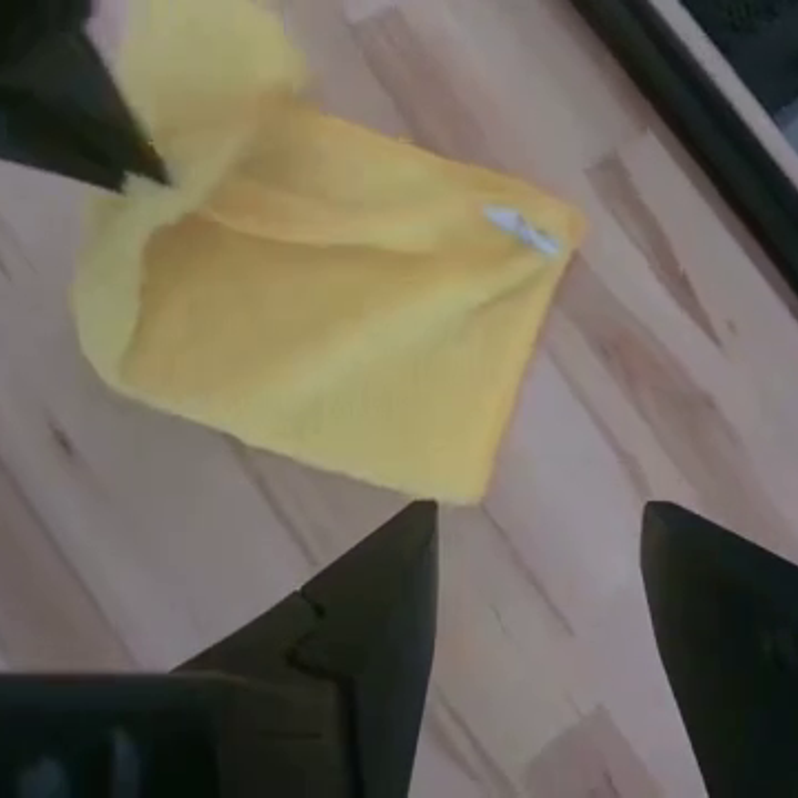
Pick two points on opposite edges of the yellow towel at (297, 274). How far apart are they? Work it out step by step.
Actual size: about 14.6 cm
Endpoints: (237, 436), (354, 127)
Size in the image = sqrt((354 - 237)^2 + (436 - 127)^2) = 330 px
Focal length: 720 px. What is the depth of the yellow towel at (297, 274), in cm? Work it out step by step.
Distance = focal length * actual size / size in the image = 720 * 14.6 / 330 = 31.9 cm
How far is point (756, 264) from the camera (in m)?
0.331
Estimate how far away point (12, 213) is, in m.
0.304
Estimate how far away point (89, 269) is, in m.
0.303
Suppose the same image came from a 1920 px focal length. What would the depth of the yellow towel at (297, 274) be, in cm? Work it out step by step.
Distance = focal length * actual size / size in the image = 1920 * 14.6 / 330 = 84.9 cm
